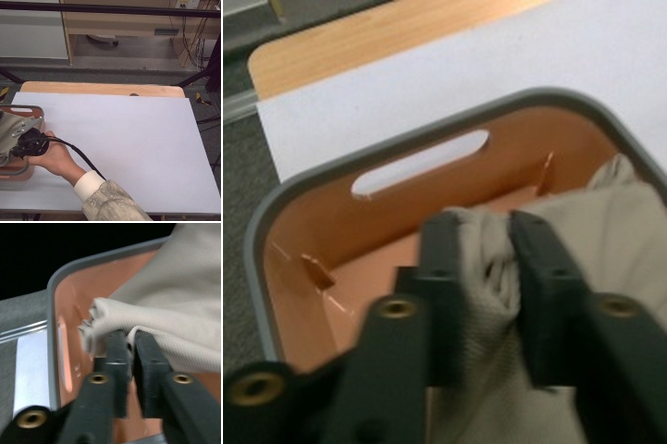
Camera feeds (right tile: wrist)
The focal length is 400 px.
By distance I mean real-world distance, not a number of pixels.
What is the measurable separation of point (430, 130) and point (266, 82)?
245mm

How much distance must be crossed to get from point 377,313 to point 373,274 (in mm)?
193

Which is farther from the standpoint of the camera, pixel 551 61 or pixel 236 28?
pixel 236 28

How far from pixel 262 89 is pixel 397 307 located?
0.36 m

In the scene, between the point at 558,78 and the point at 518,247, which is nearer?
the point at 518,247

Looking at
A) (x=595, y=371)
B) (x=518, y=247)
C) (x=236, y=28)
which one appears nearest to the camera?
(x=595, y=371)

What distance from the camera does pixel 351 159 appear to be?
19.7 cm

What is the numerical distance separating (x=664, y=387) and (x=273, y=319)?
15.5 cm

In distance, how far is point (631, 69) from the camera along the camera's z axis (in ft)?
1.11

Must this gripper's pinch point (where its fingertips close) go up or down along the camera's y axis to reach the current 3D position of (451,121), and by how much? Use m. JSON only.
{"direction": "up", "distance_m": 0.058}

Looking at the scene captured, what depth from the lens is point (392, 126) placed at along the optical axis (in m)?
0.32

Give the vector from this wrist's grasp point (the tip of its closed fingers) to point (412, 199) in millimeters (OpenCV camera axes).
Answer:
(-29, -21, 132)

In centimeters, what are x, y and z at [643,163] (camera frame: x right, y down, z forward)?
(9.6, -2.8, 19.4)

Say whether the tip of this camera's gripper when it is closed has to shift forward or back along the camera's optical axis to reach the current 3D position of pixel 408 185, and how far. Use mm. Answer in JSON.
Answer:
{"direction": "forward", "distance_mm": 121}

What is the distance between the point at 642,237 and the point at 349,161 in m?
0.13

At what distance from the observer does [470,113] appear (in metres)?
0.21

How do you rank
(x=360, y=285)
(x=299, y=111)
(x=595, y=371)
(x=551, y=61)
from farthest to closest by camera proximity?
(x=551, y=61), (x=299, y=111), (x=360, y=285), (x=595, y=371)

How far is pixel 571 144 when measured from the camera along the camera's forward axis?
0.774 ft

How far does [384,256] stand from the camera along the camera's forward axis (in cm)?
26.3

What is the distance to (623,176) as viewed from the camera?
0.580 feet

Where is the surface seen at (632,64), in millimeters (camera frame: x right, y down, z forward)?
(160, -135, 342)

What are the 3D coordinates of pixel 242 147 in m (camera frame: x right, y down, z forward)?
(-0.550, -0.204, 1.072)

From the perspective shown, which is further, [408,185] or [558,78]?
[558,78]

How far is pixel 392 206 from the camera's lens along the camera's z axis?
24.0 centimetres

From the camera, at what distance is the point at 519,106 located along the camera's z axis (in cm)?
21.7

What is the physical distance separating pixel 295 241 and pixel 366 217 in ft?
0.14

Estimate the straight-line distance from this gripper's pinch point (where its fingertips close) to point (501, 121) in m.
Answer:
0.13
